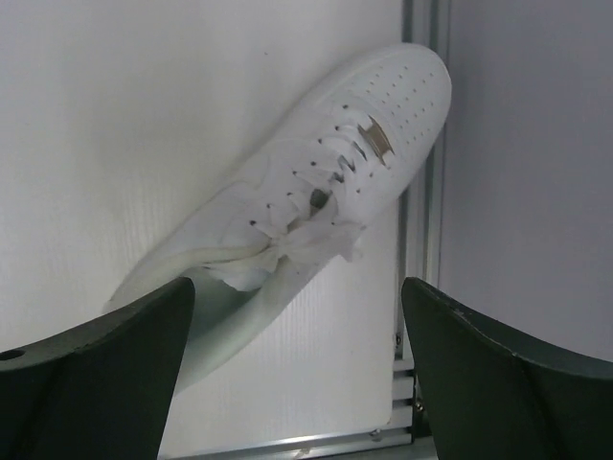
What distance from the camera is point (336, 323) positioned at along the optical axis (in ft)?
1.02

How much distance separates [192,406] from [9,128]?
240mm

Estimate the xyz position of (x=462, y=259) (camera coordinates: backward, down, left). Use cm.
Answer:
(-31.6, 2.2, -13.2)

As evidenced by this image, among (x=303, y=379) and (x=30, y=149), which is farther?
(x=303, y=379)

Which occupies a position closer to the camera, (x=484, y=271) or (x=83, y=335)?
(x=83, y=335)

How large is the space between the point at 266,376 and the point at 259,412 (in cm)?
3.3

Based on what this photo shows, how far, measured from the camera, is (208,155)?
0.892 feet

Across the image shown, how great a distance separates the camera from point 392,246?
1.014 ft

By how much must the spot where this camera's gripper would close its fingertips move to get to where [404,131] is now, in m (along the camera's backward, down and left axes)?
(-0.090, -0.085, -0.066)

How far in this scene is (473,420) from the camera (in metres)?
0.09

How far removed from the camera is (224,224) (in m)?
0.20

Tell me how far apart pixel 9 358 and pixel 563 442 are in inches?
3.91

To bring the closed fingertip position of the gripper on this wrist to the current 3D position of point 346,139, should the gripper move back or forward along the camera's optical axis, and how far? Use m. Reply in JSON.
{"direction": "forward", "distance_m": 0.075}

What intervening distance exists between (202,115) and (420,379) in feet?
0.74

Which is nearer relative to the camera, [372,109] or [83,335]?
[83,335]

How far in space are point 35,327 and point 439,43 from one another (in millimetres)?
370

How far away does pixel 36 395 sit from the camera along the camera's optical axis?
6.0cm

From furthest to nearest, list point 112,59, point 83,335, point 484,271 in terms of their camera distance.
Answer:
1. point 484,271
2. point 112,59
3. point 83,335

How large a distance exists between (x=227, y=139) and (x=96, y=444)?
0.23m

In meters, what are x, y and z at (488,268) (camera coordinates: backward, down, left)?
(-0.306, 0.029, -0.149)

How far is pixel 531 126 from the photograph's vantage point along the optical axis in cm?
27.2

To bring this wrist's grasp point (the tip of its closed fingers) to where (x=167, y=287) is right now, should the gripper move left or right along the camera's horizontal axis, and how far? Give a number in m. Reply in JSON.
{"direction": "left", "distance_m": 0.043}

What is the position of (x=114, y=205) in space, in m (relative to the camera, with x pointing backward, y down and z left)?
(-0.265, -0.020, 0.137)

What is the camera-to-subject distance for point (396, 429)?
0.34 metres

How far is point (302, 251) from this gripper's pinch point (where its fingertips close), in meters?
0.05

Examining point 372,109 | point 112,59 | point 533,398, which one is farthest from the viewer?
point 112,59

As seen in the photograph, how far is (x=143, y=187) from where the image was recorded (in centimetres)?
26.7
